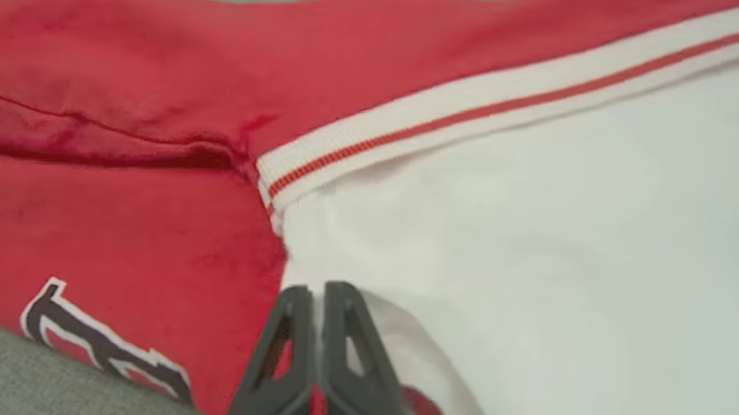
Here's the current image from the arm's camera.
1. Less than 9 inches from the camera: is that where pixel 488,39 is?
yes
2. Quick one: depth of pixel 451,29? Answer in inches. Round it. Digits only.
6
3. What's the depth of pixel 167,215 in this frame? Answer in inches. Round it. Digits only.
6
4. What's the distance from my viewpoint to pixel 141,116? Answer in inches. Round it. Digits only.
7
5. Compared with pixel 167,137, is pixel 436,278 farther from the camera?
no
6. Could you work out the distance between pixel 141,116 and pixel 451,29? Answer in inches. Round it. Digits only.
4
7. what depth is pixel 272,113 at
Answer in inches. Round it. Digits only.
6
8. how far is it pixel 436,278 to pixel 167,137
Answer in inches. Round it. Digits only.
4
